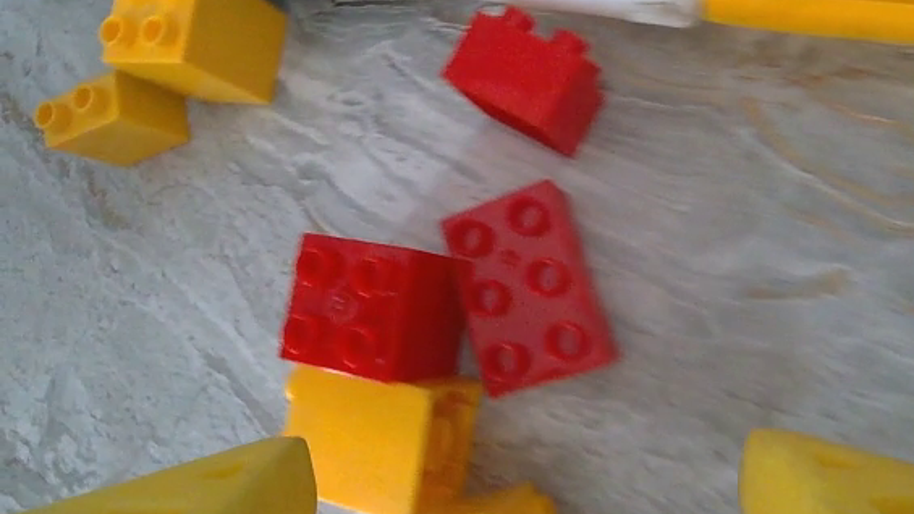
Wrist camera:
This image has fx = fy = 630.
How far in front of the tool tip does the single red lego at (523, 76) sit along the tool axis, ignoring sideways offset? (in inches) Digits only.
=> 3
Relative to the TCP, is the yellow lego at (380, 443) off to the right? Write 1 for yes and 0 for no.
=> 0
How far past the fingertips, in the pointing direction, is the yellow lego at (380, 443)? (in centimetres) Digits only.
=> 4
